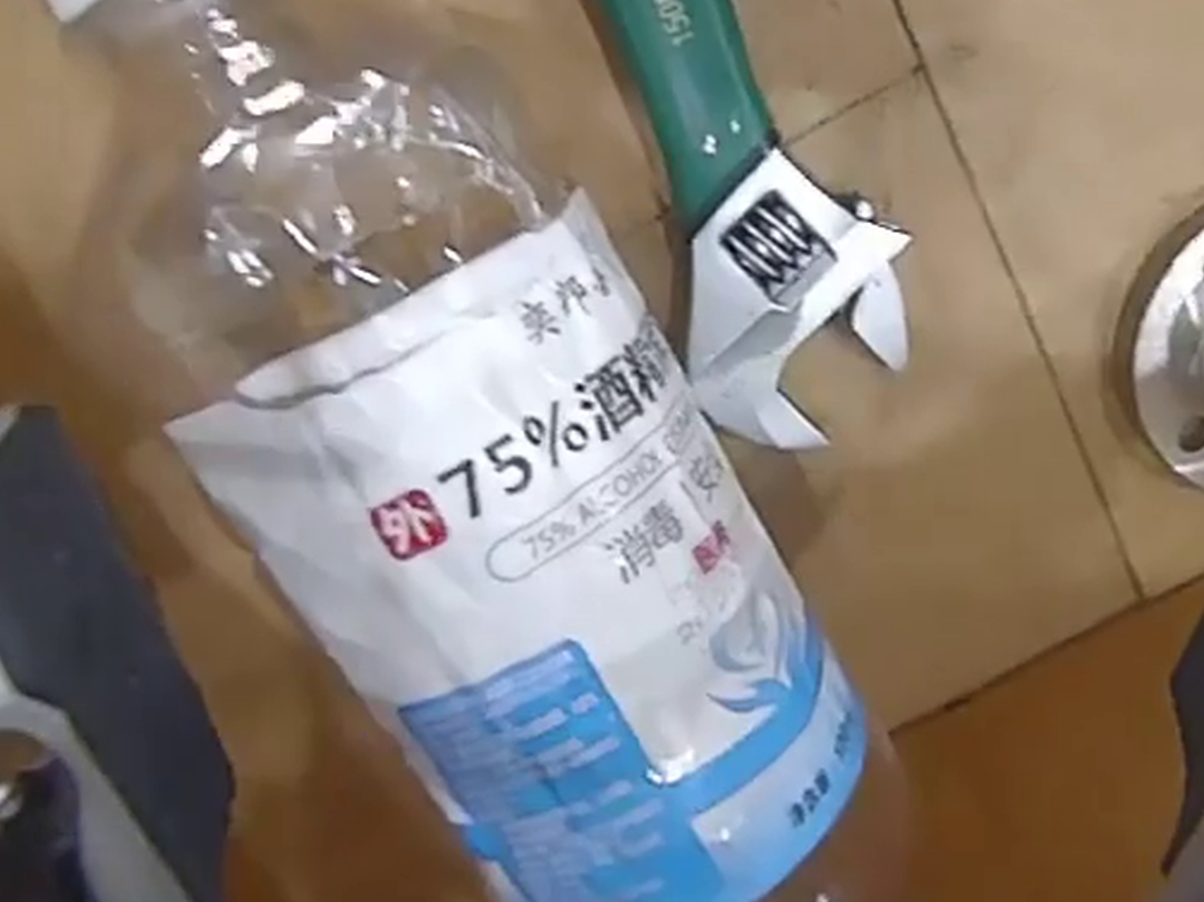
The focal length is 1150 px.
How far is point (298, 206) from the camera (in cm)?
12.2
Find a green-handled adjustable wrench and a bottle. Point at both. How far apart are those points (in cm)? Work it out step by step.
Green-handled adjustable wrench: pixel (783, 259), depth ≈ 18.1 cm
Bottle: pixel (381, 328), depth ≈ 12.2 cm
Gap across the image ≈ 5.1 cm
Depth gap = 18.1 - 12.2 = 5.9 cm
Total distance = sqrt(gap across the image^2 + depth gap^2) = sqrt(5.1^2 + 5.9^2) = 7.8 cm
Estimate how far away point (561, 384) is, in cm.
13.1
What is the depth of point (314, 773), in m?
0.21
